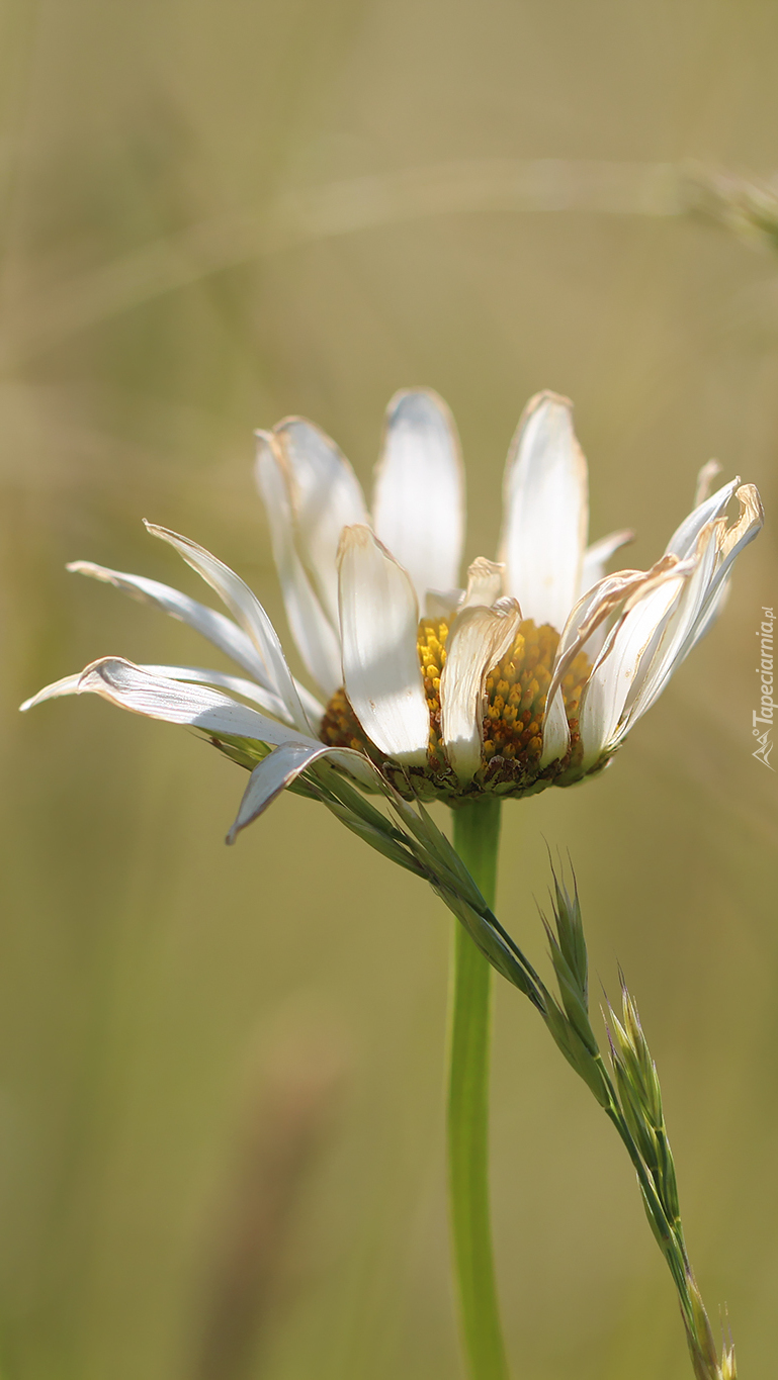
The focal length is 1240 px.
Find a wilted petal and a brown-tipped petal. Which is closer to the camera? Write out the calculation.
Wilted petal: pixel (184, 675), depth ≈ 6.1 cm
Brown-tipped petal: pixel (293, 570), depth ≈ 8.4 cm
Compare the depths: 6.1 < 8.4
Closer to the camera: wilted petal
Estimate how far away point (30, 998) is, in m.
0.116
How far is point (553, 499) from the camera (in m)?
0.082
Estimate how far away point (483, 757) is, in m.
0.063
